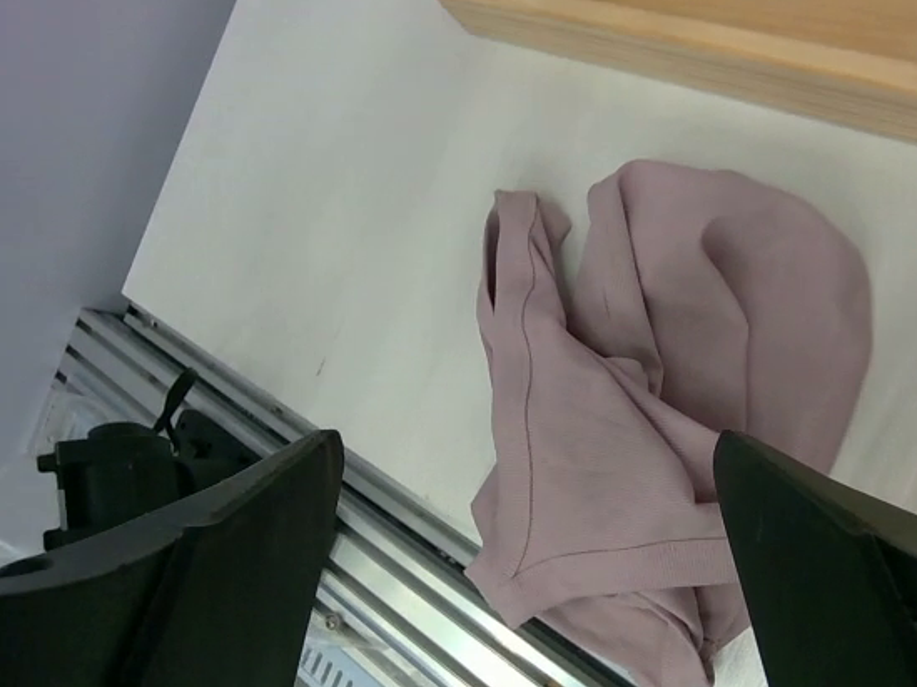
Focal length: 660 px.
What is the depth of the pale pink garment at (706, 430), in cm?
35.6
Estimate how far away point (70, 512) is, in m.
0.386
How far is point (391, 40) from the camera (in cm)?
52.4
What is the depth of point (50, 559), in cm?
8.1
